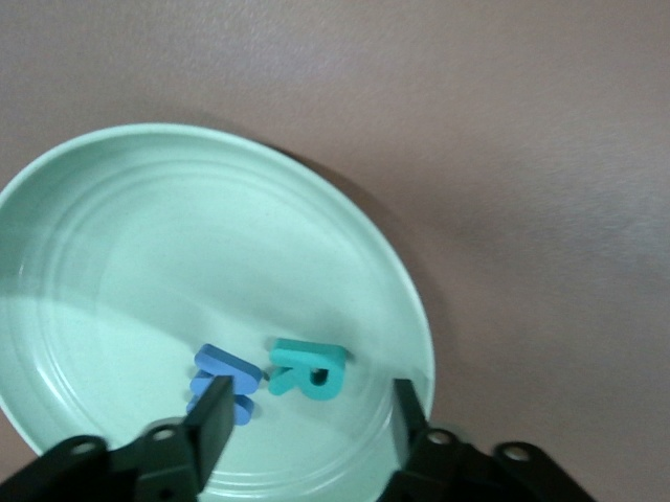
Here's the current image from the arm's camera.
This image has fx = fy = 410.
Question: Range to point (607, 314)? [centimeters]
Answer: Around 17.1 centimeters.

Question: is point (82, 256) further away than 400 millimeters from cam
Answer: No.

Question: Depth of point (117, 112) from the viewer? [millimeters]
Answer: 166 millimeters.

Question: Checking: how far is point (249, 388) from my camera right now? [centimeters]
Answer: It's 18.9 centimeters away.

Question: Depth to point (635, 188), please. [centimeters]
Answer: About 15.4 centimeters.

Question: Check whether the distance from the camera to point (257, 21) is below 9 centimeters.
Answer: No.

